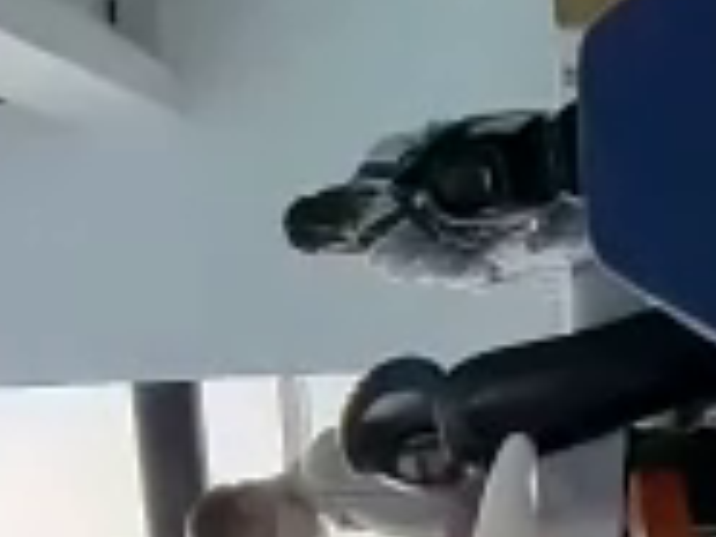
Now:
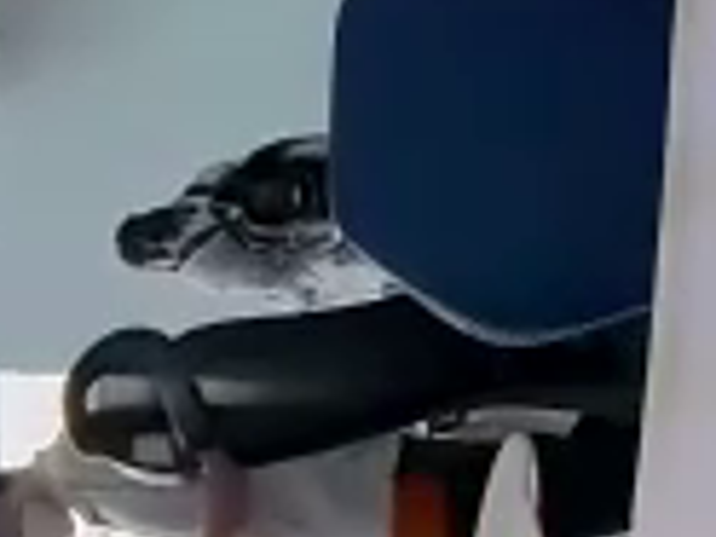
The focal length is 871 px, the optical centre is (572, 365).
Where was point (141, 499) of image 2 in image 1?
[398, 505]
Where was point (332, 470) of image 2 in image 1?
[571, 463]
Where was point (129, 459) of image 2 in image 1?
[396, 472]
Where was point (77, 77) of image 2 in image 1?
[252, 96]
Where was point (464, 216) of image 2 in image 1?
out of view
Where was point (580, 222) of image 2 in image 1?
out of view
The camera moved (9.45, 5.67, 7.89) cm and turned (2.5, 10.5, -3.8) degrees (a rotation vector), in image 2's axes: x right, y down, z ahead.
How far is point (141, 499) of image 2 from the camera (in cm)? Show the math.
In image 1: (398, 505)
Lens distortion: too large to triangulate
Depth by eye ≈ 137.8 cm
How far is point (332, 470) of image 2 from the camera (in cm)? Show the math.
In image 1: (571, 463)
Lens distortion: small
With the camera's turn undone = (571, 463) rotated by (-2.5, -10.5, 3.8) degrees = (401, 498)
Disparity in x = 401 − 332 = 69 px
Pixels from centre = 401 − 572 = -171 px
Depth = (focal length × move right − pixels from centre × move ahead) / disparity = (871 × 9.45 − (-171) × 7.89) / 69 = (8230.95 − (-1349.19)) / 69 = 9580.14 / 69 = 138.8 cm
